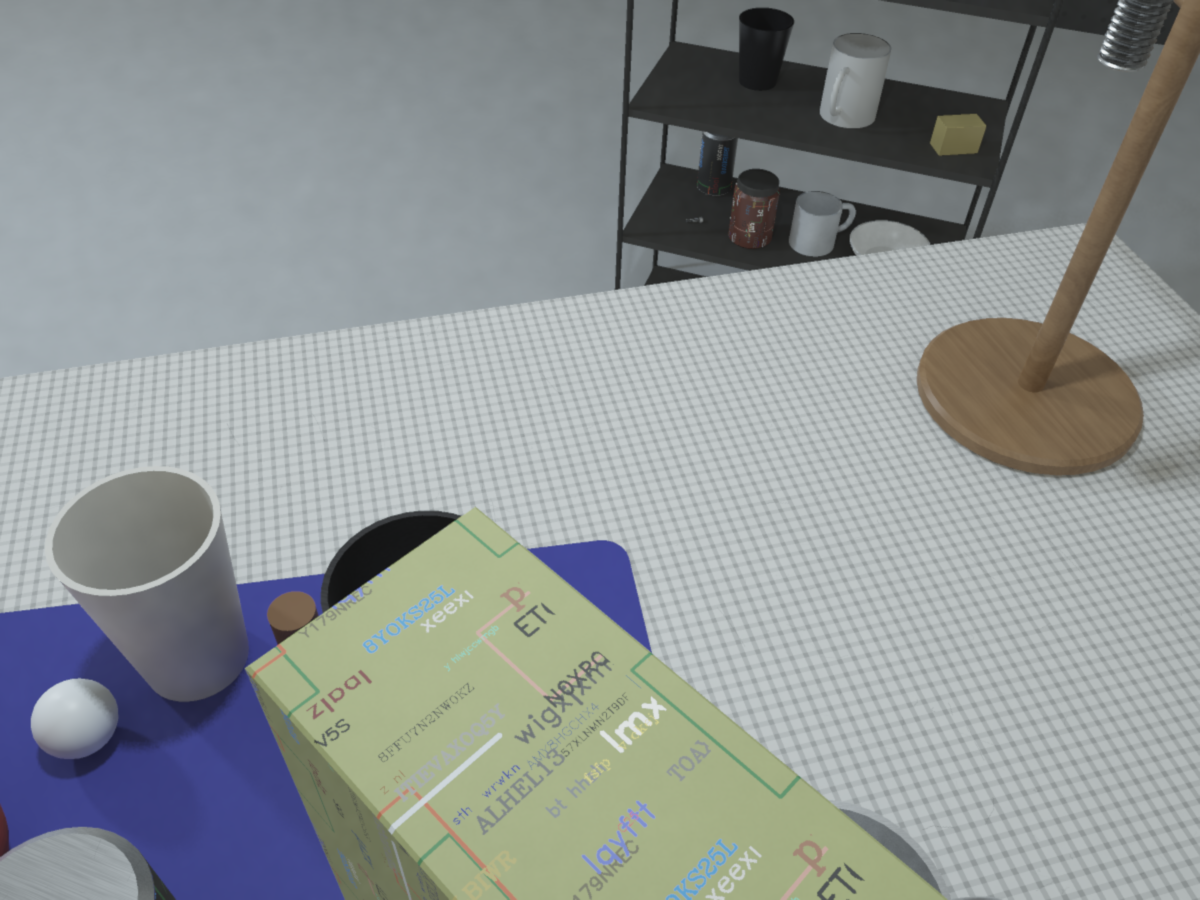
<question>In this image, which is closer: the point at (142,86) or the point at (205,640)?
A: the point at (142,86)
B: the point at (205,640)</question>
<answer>B: the point at (205,640)</answer>
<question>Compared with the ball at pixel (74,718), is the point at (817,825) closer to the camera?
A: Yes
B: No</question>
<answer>A: Yes</answer>
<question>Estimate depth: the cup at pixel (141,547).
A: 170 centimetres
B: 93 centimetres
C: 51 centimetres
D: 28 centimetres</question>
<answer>C: 51 centimetres</answer>
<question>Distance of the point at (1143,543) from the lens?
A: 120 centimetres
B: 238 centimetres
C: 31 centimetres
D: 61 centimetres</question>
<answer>D: 61 centimetres</answer>
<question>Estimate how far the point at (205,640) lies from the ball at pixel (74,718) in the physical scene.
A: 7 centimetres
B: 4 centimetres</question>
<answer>A: 7 centimetres</answer>
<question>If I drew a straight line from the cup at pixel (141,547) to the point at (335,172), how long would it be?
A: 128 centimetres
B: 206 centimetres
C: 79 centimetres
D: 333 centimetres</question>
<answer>B: 206 centimetres</answer>
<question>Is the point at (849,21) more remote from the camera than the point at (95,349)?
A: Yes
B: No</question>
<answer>A: Yes</answer>
